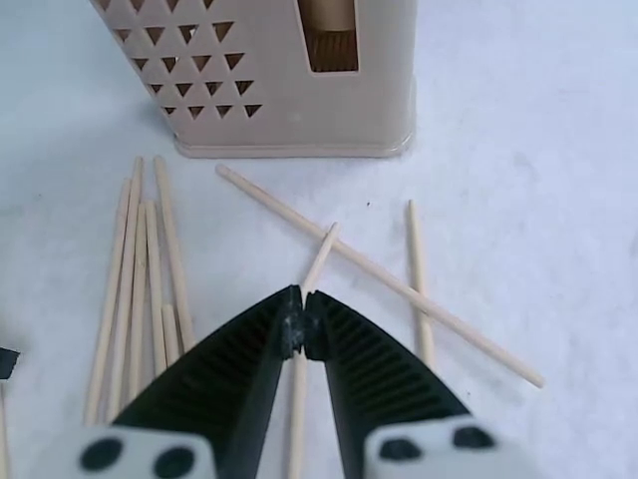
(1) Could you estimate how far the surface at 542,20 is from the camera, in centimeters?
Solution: Roughly 29.1 cm from the viewpoint.
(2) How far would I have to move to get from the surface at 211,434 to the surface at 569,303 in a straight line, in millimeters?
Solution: My estimate is 177 mm.
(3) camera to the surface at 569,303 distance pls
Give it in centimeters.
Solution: It's about 20.0 cm away.
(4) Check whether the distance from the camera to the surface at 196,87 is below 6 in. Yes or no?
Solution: no
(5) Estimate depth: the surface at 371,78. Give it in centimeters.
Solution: Roughly 21.0 cm from the viewpoint.
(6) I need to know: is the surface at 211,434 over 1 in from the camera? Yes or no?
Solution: yes
